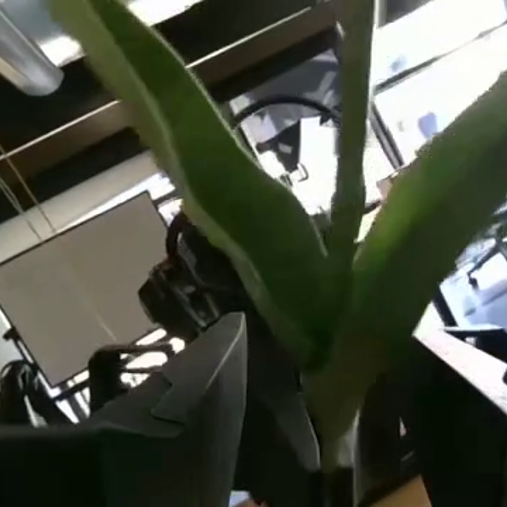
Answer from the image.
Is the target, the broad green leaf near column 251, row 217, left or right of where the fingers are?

Left.

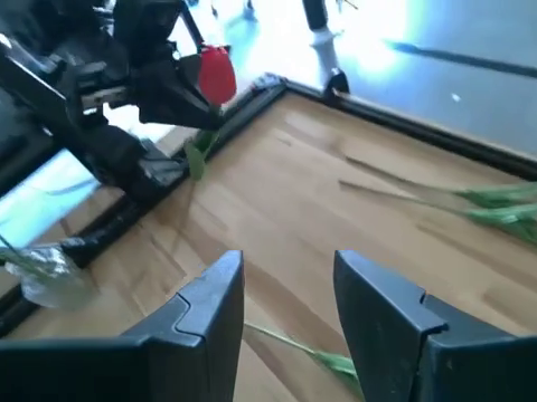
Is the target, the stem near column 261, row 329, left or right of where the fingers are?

Left.

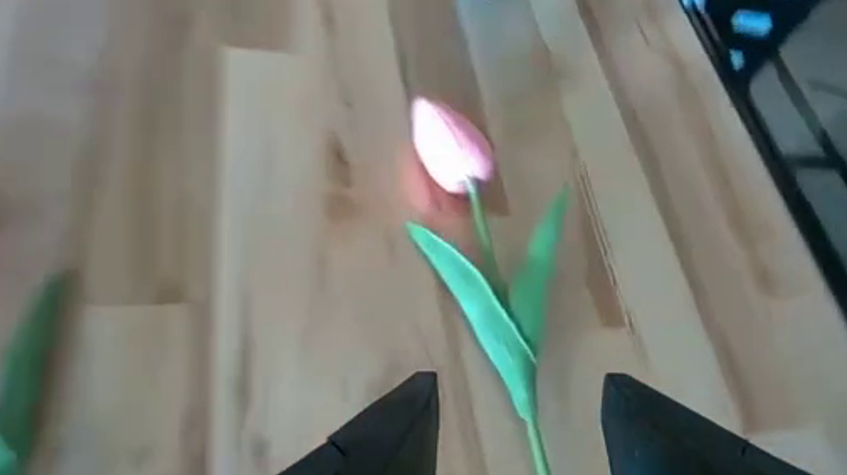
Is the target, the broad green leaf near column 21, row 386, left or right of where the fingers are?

Left.

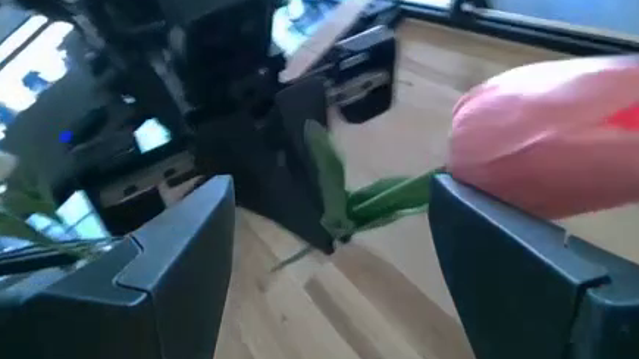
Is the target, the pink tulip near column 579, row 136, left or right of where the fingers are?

Right.

